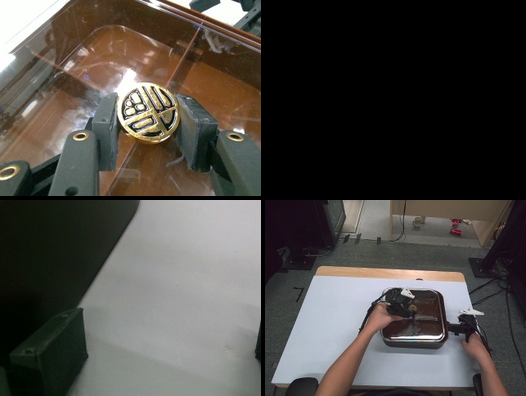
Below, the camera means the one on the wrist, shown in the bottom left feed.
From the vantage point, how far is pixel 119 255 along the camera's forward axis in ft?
0.578

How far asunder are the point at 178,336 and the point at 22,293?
9.1cm

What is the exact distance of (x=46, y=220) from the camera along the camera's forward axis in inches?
4.46

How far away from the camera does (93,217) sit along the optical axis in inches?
5.76

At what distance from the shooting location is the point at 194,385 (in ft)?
0.392

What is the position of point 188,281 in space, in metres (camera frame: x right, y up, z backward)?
(0.043, 0.012, -0.155)

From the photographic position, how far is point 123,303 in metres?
0.153

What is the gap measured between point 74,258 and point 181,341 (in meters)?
0.085

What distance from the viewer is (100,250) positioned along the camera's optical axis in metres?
0.165

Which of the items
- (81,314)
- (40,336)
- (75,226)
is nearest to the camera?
(40,336)

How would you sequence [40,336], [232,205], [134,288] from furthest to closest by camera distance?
[232,205] > [134,288] > [40,336]

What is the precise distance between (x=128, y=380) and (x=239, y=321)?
0.262ft

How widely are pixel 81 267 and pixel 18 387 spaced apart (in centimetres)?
9.5

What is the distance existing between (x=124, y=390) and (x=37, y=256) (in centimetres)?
8.7

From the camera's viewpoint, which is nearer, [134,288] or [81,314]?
[81,314]

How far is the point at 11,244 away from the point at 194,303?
0.357 ft

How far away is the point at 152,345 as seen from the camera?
0.135 metres

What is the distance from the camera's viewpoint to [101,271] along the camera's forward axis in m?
0.171

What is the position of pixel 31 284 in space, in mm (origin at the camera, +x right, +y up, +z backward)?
(-50, 7, -115)

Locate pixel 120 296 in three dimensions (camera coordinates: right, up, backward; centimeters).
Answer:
(-0.7, 0.1, -15.7)

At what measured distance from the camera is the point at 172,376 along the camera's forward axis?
124mm

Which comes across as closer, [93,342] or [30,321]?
[30,321]
